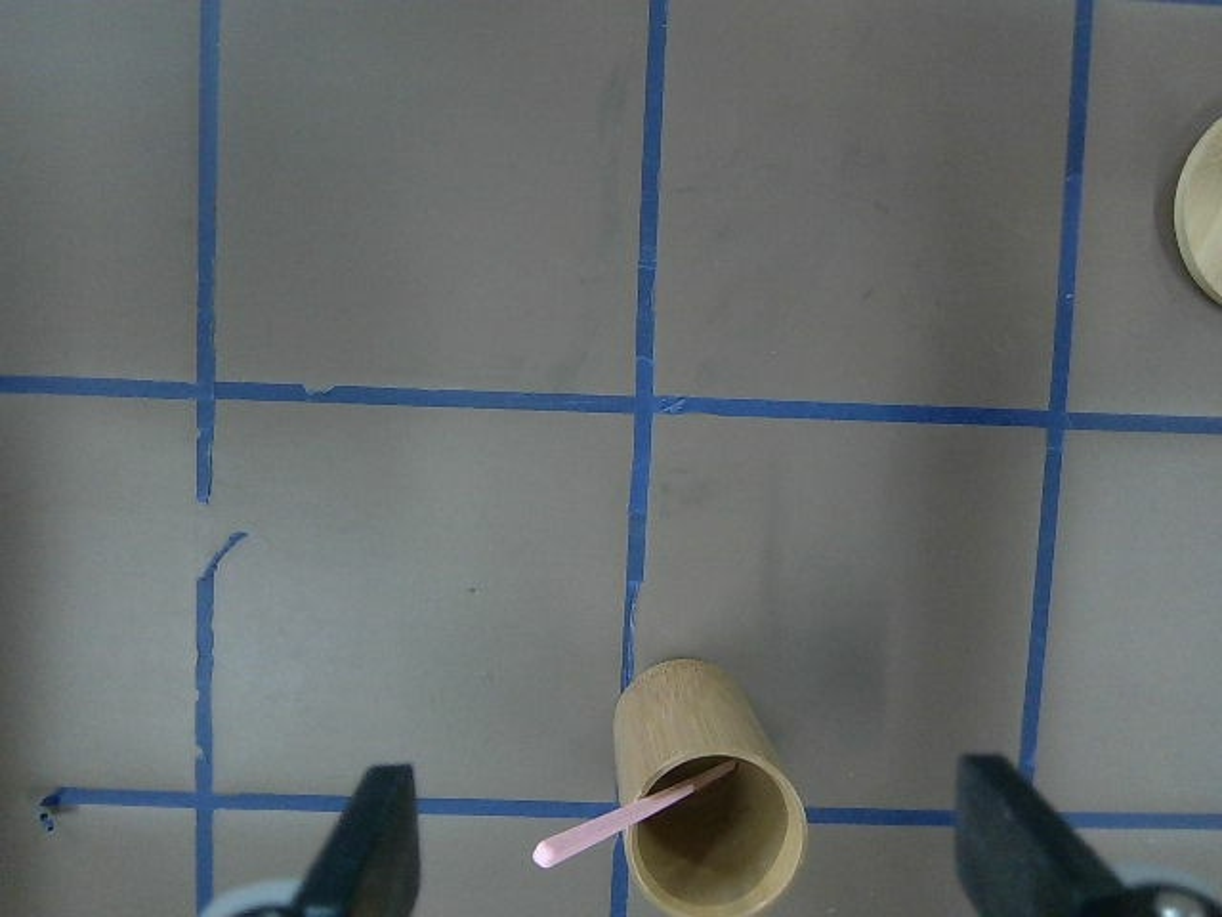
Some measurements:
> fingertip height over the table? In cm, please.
34.7
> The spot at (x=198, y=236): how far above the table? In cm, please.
0.0
